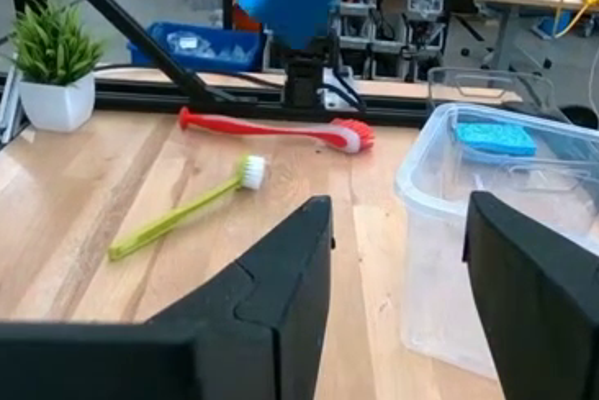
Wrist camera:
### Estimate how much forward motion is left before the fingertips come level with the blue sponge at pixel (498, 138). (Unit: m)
0.359m.

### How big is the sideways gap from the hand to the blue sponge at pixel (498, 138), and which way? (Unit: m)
Right 0.132m.

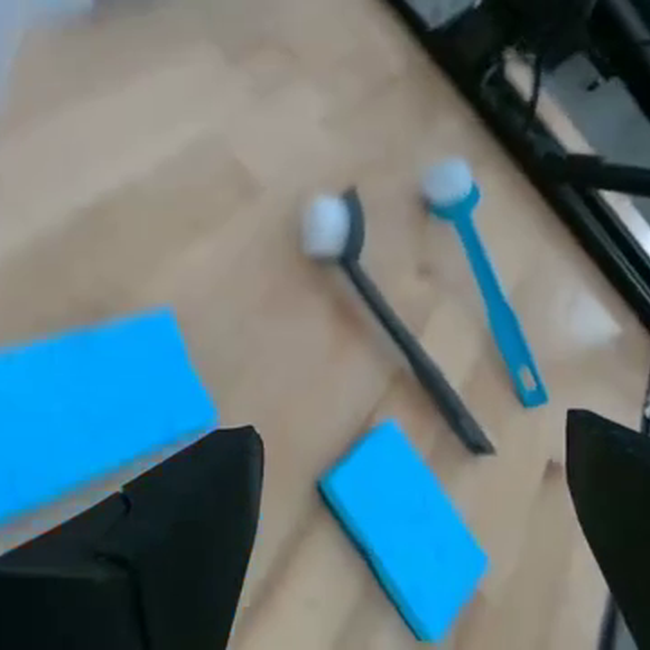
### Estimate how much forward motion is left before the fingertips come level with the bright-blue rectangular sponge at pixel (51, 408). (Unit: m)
0.112m.

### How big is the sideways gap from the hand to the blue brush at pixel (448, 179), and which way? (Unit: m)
Right 0.059m.

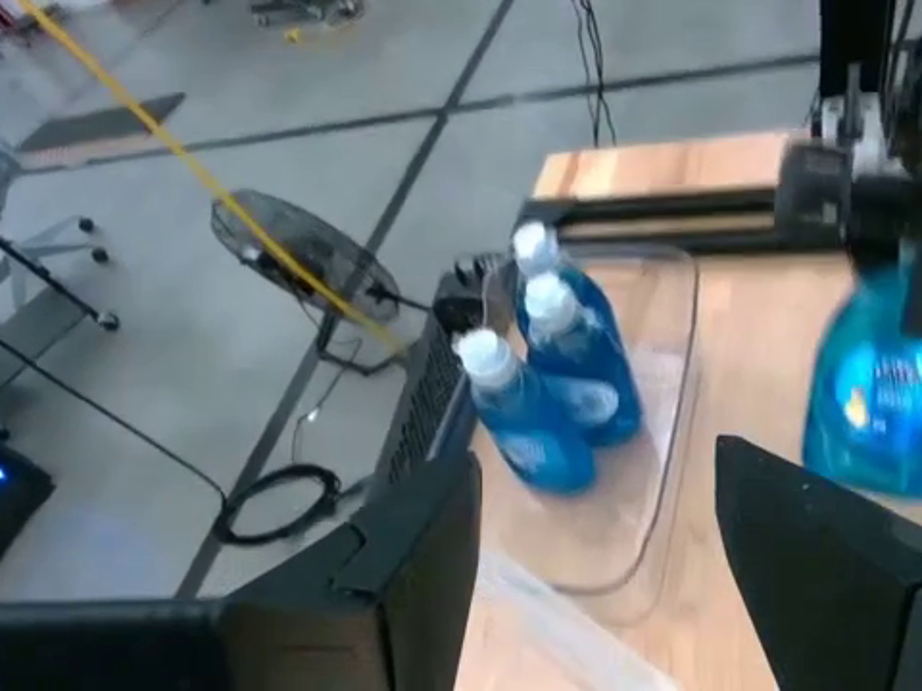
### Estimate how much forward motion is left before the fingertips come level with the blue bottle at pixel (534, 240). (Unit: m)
0.309m.

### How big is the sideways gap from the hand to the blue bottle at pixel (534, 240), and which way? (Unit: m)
Left 0.010m.

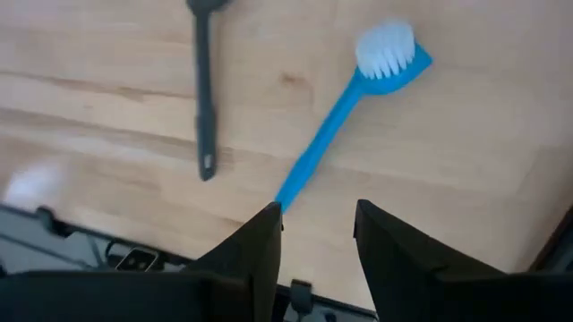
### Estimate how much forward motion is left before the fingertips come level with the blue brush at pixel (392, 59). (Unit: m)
0.085m.

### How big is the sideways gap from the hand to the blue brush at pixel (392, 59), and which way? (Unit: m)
Right 0.051m.

